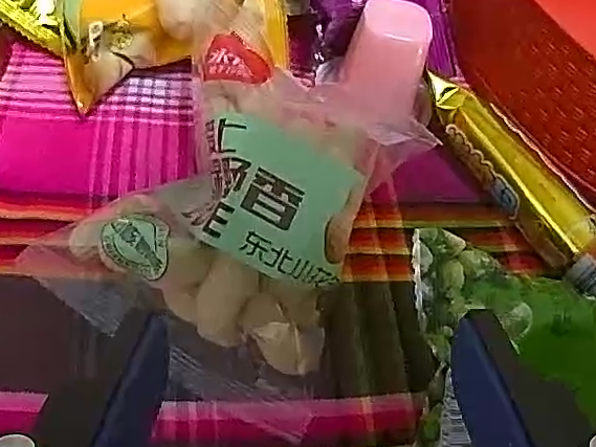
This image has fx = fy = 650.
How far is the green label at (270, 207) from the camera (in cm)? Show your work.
True size ≈ 3.3 cm
Opposite edges: (256, 268), (289, 133)
Apparent size = √((289 − 256)² + (268 − 133)²) = 139 px
Depth = focal length × true size ÷ apparent size = 650 × 3.3 ÷ 139 = 15.4 cm
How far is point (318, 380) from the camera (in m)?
0.17
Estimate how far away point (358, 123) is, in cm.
17.7
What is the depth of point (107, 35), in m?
0.20
